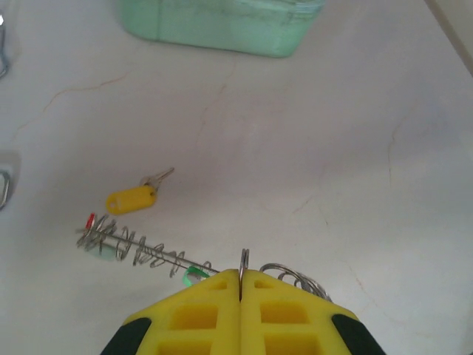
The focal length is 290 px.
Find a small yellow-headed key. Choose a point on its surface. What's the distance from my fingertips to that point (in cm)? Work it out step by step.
Where the fingertips would meet: pixel (241, 285), depth ≈ 9.4 cm
Small yellow-headed key: pixel (140, 197), depth ≈ 28.9 cm
Forward = object depth − fingertip depth = 28.9 − 9.4 = 19.5 cm
Right of the fingertips ≈ -9.7 cm
Down from the fingertips ≈ -1.4 cm
Distance = √(forward² + right² + down²) = √(19.5² + (-9.7)² + (-1.4)²) = 21.8 cm
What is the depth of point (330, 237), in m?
0.341
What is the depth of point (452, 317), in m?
0.350
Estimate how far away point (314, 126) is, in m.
0.394
